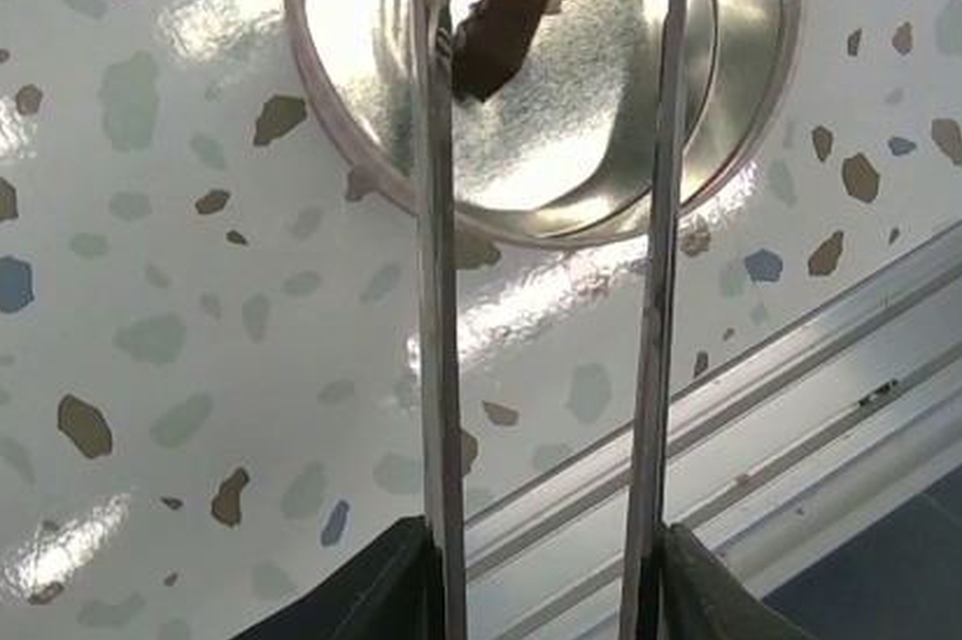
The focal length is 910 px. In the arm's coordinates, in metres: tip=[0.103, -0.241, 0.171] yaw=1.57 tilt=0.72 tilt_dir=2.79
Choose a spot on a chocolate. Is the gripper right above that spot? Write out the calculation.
Chocolate: at (501, 40)
Spot straight below the gripper: (419, 382)
Error right in the image ≈ 0.025 m
Error up in the image ≈ 0.105 m
Image right, in the arm's axes = (cos(yaw), sin(yaw)) = (cos(1.57), sin(1.57)) = (0.001, 1.000)
Image up, in the arm's axes = (-sin(yaw), cos(yaw)) = (-1.000, 0.001)
Move = error right × image right + error up × image up = 0.025 × (0.001, 1.000) + 0.105 × (-1.000, 0.001) = (-0.105, 0.025) m
Goal = tip + move = (0.103, -0.241) + (-0.105, 0.025) = (-0.002, -0.216) m
Distance to move = √((-0.105)² + 0.025²) = 0.108 m
Lined up (within 0.02 m)? 0.108 ≥ 0.02, so no
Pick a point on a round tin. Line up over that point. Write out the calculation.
Round tin: at (741, 82)
Spot straight below the gripper: (419, 382)
Error right in the image ≈ 0.095 m
Error up in the image ≈ 0.094 m
Image right, in the arm's axes = (cos(yaw), sin(yaw)) = (cos(1.57), sin(1.57)) = (0.001, 1.000)
Image up, in the arm's axes = (-sin(yaw), cos(yaw)) = (-1.000, 0.001)
Move = error right × image right + error up × image up = 0.095 × (0.001, 1.000) + 0.094 × (-1.000, 0.001) = (-0.094, 0.095) m
Goal = tip + move = (0.103, -0.241) + (-0.094, 0.095) = (0.009, -0.146) m
Distance to move = √((-0.094)² + 0.095²) = 0.134 m
Lined up to begin with (within 0.02 m)? 0.134 ≥ 0.02, so no
